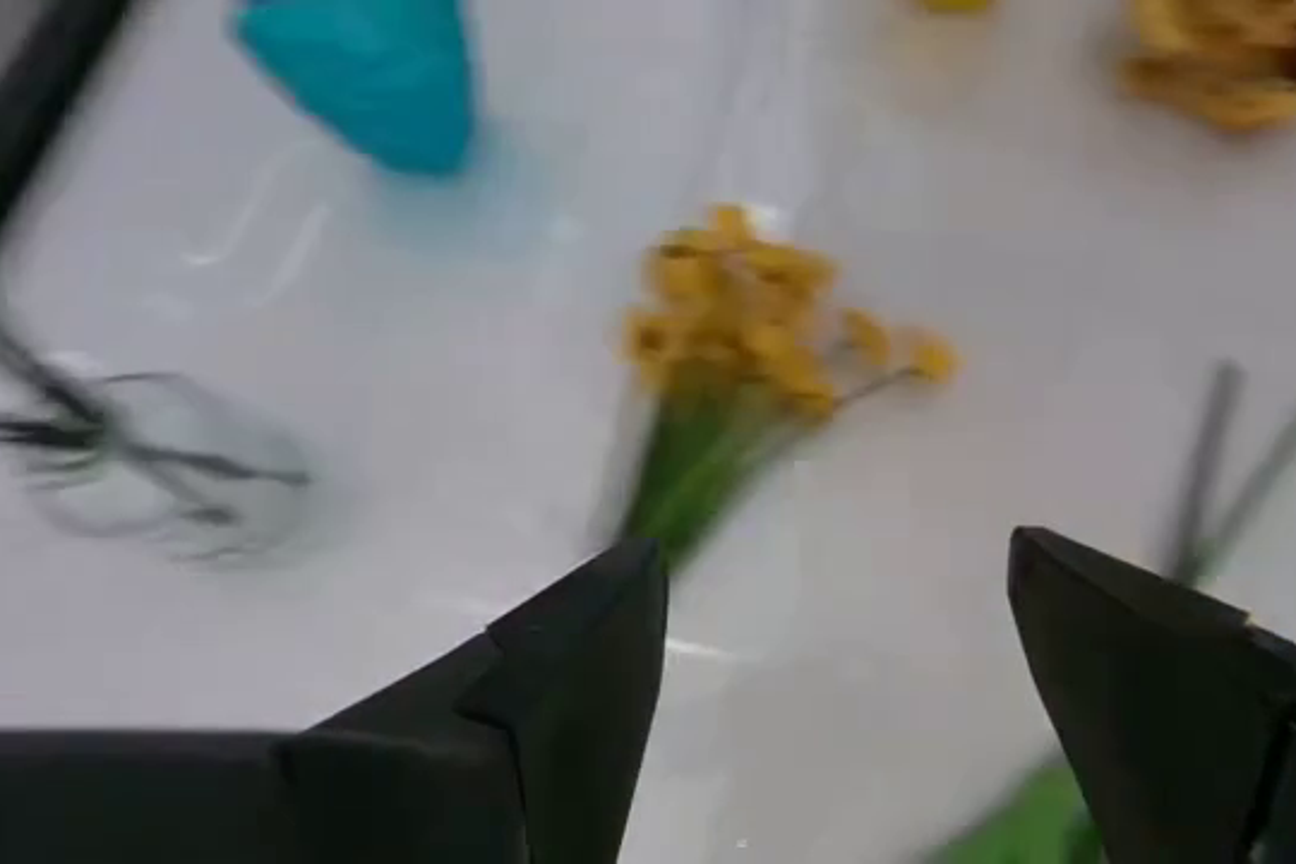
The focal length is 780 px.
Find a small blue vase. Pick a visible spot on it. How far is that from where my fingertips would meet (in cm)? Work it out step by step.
Where the fingertips would meet: pixel (834, 576), depth: about 11.0 cm
Small blue vase: pixel (363, 58), depth: about 29.7 cm
Ahead = object depth - fingertip depth = 29.7 - 11.0 = 18.7 cm
Right of the fingertips: about -16.4 cm
Down from the fingertips: about -16.6 cm
Straight-line distance = sqrt(ahead^2 + right^2 + down^2) = sqrt(18.7^2 + (-16.4)^2 + (-16.6)^2) = 29.9 cm
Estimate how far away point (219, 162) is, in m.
0.381
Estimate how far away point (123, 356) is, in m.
0.349
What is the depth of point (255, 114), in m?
0.391
